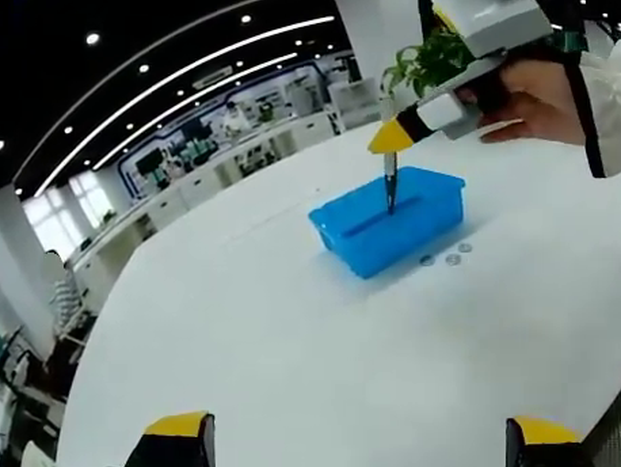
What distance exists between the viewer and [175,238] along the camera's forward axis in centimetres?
81.3

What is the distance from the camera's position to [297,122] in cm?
261.5

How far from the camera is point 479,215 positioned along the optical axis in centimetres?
31.5

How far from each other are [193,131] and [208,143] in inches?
17.89

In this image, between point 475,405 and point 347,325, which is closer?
point 475,405

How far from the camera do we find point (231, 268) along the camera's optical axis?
1.513 feet

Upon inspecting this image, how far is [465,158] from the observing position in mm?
491

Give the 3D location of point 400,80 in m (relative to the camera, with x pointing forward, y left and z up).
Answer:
(0.639, -0.209, 0.403)

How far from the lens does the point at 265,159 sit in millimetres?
4638

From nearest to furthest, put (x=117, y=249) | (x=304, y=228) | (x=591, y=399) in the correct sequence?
(x=591, y=399) < (x=304, y=228) < (x=117, y=249)

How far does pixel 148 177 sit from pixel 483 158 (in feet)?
18.841

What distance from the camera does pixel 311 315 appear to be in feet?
0.935

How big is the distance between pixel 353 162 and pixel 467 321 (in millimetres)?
556

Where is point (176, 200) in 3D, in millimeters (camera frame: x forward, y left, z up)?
(2520, 1280, 350)

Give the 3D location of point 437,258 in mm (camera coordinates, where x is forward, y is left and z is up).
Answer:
(280, -133, -25)

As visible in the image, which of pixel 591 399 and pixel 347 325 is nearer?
pixel 591 399

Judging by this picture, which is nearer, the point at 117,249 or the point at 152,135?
the point at 117,249

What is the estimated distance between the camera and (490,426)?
12.1cm

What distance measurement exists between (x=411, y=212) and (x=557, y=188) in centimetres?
25.2

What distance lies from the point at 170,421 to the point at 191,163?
18.771ft

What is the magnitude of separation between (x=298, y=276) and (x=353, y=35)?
373.9cm

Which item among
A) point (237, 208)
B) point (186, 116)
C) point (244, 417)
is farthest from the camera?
point (186, 116)

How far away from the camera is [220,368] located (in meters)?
0.271
